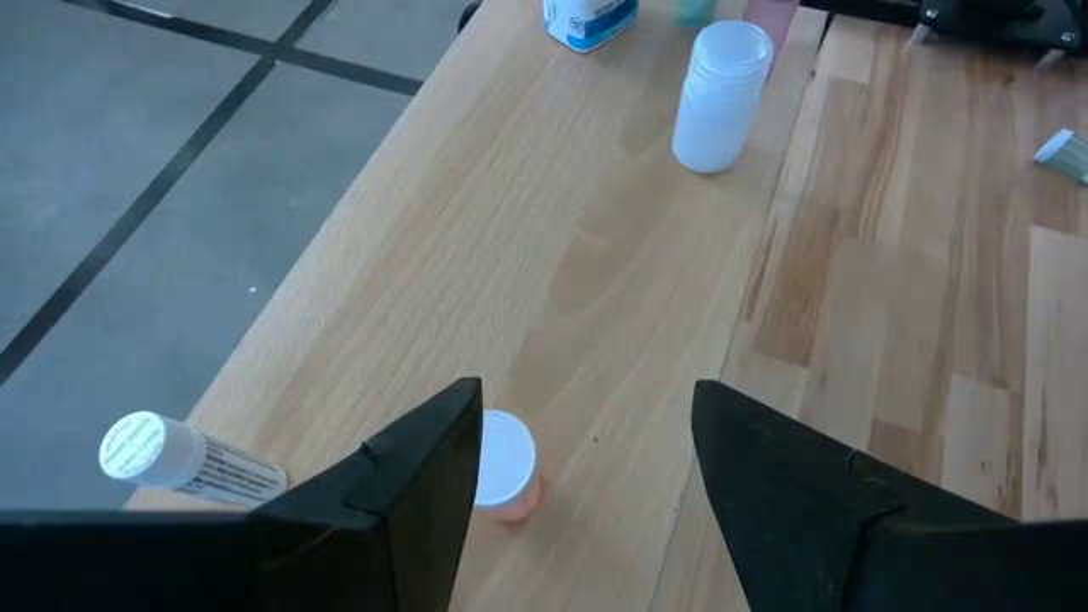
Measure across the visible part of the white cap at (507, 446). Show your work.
Actual size: about 2.5 cm
Endpoints: (502, 506), (511, 415)
Size in the image = sqrt((511 - 502)^2 + (506 - 415)^2) = 91 px
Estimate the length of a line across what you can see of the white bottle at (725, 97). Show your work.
Actual size: about 3.2 cm
Endpoints: (684, 87), (757, 106)
Size in the image = sqrt((757 - 684)^2 + (106 - 87)^2) = 75 px
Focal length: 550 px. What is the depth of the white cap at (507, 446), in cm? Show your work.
Distance = focal length * actual size / size in the image = 550 * 2.5 / 91 = 15.1 cm
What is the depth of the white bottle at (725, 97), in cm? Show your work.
Distance = focal length * actual size / size in the image = 550 * 3.2 / 75 = 23.5 cm
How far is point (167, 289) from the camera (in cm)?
143.5
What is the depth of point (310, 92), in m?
1.739
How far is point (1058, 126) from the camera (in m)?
0.454
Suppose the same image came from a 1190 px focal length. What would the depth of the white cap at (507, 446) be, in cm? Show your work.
Distance = focal length * actual size / size in the image = 1190 * 2.5 / 91 = 32.7 cm
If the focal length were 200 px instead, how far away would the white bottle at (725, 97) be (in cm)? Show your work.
Distance = focal length * actual size / size in the image = 200 * 3.2 / 75 = 8.5 cm
